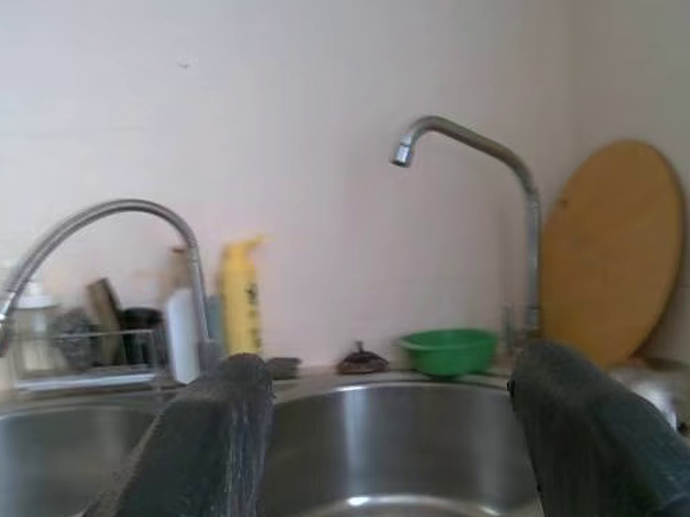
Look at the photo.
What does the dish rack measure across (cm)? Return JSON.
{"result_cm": 7.8}

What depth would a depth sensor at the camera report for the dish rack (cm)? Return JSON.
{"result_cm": 78.5}

